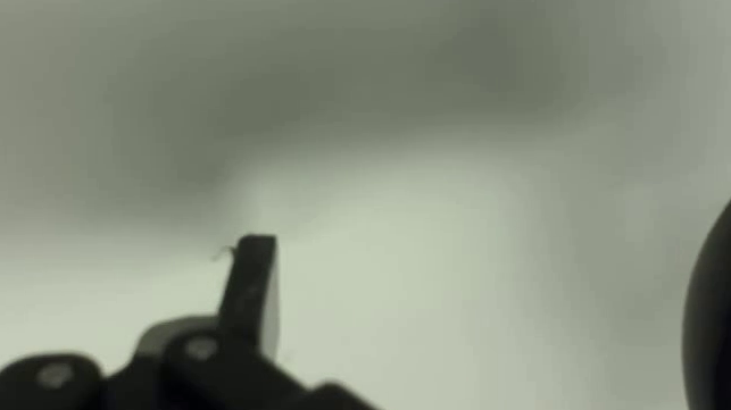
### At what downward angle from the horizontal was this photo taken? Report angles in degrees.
65

